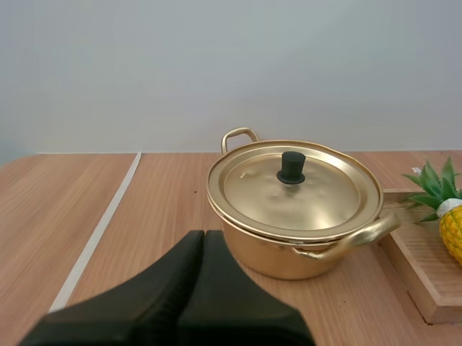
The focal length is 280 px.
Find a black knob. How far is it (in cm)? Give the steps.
Position in the image: (292, 168)
Endpoints: (290, 184), (291, 151)
Apparent size = sqrt((291 - 290)^2 + (184 - 151)^2) = 33 px
Actual size ≈ 3.2 cm
Distance = focal length * actual size / apparent size = 280 * 3.2 / 33 = 27.2 cm
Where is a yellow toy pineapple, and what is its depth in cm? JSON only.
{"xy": [447, 217], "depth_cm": 27.5}
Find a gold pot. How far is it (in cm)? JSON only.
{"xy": [296, 217], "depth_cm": 23.9}
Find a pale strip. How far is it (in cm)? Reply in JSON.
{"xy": [102, 227], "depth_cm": 33.2}
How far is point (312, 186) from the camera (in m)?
0.270
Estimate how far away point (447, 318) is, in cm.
22.9
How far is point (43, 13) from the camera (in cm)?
37.3
